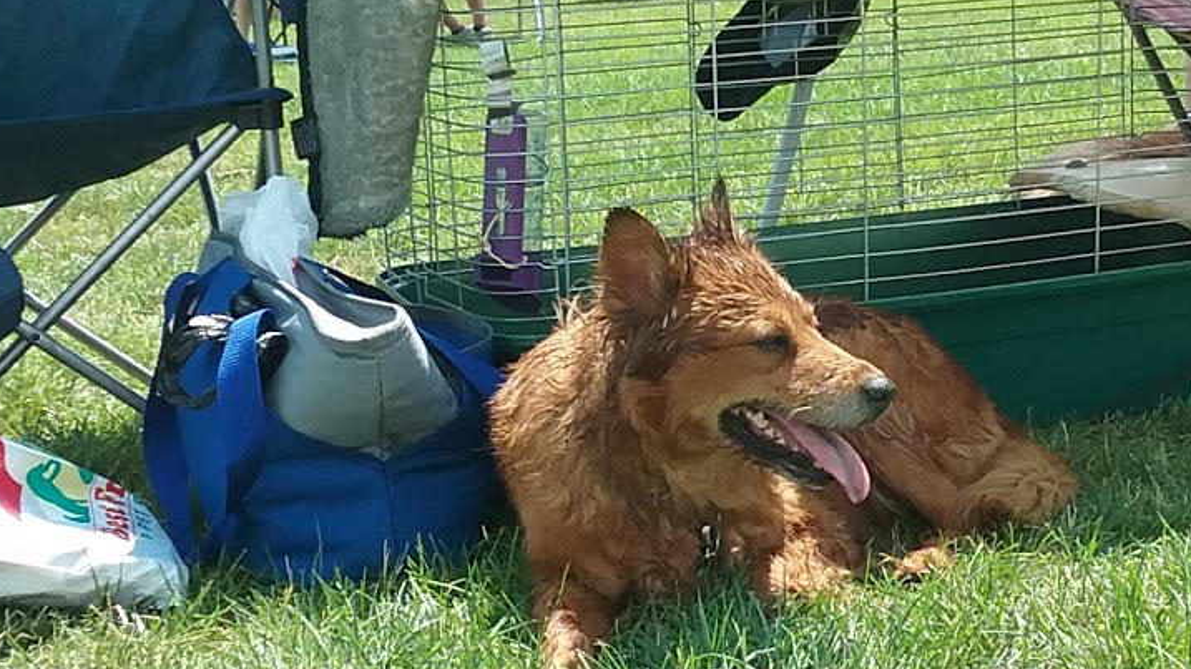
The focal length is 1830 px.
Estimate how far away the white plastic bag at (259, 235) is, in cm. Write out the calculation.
Opposite edges: (210, 237), (317, 236)
Physical span ≈ 18.7 cm
Apparent span = √((317 - 210)² + (237 - 236)²) = 107 px
Distance from the camera = focal length × physical span / apparent span = 1830 × 18.7 / 107 = 319.8 cm
